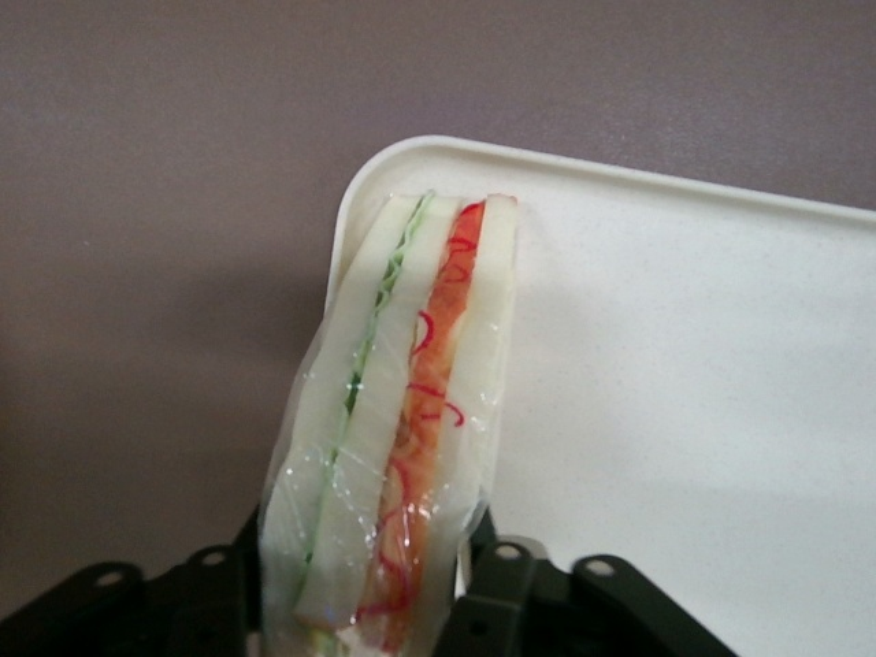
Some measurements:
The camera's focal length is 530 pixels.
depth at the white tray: 19.9 centimetres
